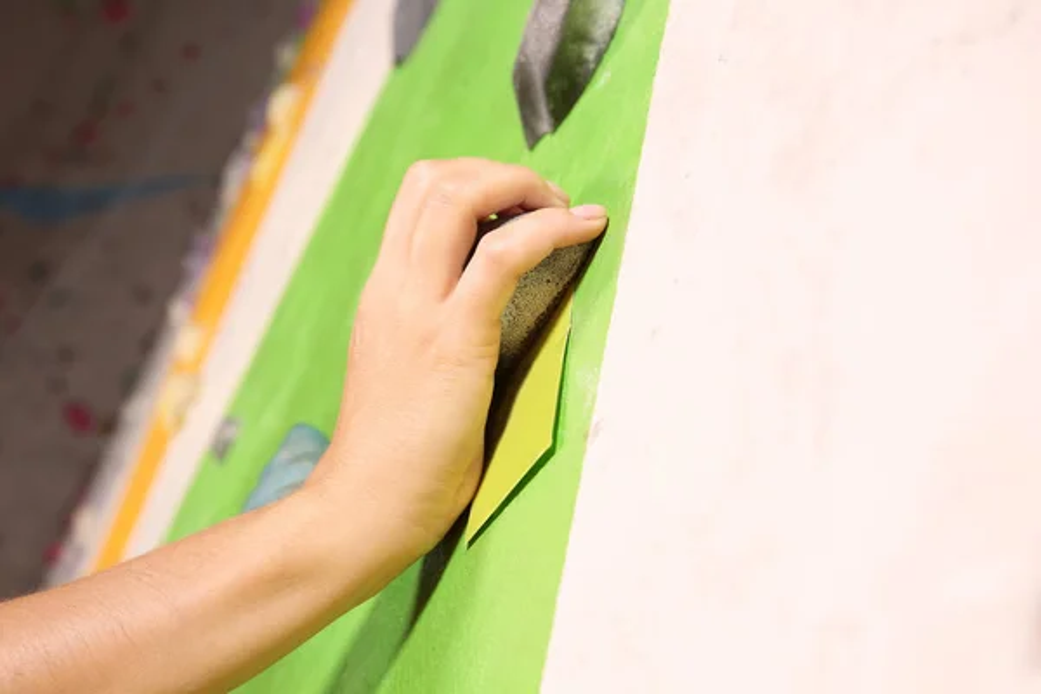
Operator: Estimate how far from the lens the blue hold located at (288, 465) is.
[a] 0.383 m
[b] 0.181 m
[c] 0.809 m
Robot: c
